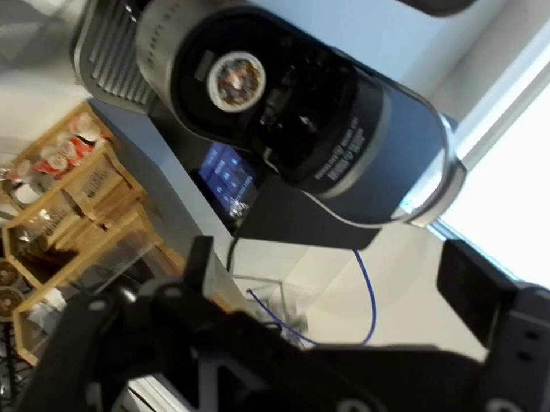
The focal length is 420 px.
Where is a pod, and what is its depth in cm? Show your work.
Location: (236, 81)
Edge pixels: (214, 104), (258, 60)
Span in the image = sqrt((258 - 214)^2 + (104 - 60)^2) = 62 px
Actual span ≈ 5.1 cm
Depth = focal length * actual span / span in the image = 420 * 5.1 / 62 = 34.5 cm
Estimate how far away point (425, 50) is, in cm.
86.5
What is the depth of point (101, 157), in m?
0.501
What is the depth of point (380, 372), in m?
0.089
